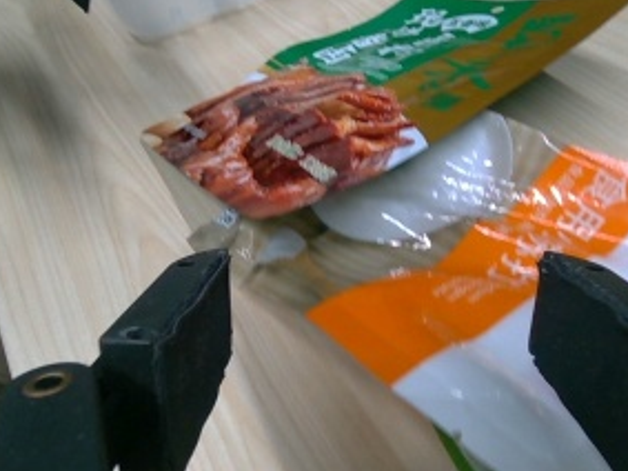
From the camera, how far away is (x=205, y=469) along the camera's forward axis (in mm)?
166

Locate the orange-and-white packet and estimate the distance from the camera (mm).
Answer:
(551, 234), 206 mm

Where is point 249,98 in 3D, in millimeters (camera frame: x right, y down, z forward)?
(-34, -72, 259)

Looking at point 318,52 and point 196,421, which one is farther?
point 318,52

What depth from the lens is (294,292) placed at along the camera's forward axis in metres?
0.21

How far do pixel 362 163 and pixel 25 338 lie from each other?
15.7cm

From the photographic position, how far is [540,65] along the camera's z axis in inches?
8.61

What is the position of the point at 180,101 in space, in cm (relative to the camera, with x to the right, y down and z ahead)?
(-8.0, -8.2, 29.8)

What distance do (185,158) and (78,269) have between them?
0.233 feet

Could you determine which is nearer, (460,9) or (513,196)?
(513,196)

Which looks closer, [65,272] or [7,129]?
[65,272]

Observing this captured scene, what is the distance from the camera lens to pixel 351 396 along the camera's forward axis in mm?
176

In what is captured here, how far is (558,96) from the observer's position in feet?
0.89

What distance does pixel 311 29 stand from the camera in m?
0.34

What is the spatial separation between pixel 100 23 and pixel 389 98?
256mm

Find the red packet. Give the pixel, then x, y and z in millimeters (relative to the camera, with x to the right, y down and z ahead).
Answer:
(298, 134), at (-6, -44, 212)

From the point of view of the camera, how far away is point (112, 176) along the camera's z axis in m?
0.26

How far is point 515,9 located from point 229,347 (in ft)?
0.91

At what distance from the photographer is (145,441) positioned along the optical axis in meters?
0.07
